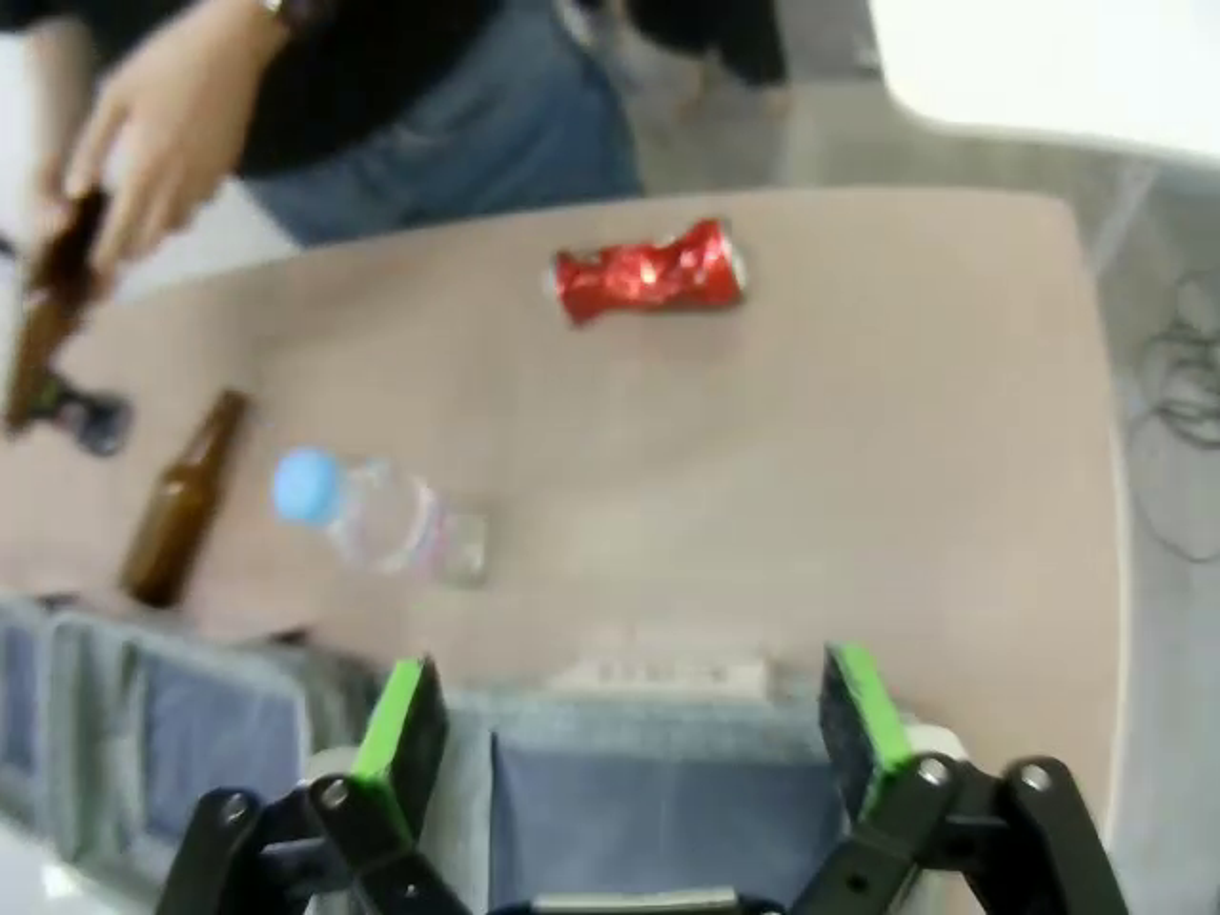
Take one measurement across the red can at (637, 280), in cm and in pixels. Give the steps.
Actual size: about 11.9 cm
Edges: (557, 297), (738, 259)
Size in the image = sqrt((738 - 557)^2 + (297 - 259)^2) = 185 px
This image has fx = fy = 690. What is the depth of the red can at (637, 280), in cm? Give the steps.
Depth = focal length * actual size / size in the image = 690 * 11.9 / 185 = 44.4 cm
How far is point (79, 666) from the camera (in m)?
0.426
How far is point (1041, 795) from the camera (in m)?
0.076
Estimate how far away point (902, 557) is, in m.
0.371
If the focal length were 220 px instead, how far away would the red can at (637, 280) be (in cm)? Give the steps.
Depth = focal length * actual size / size in the image = 220 * 11.9 / 185 = 14.2 cm
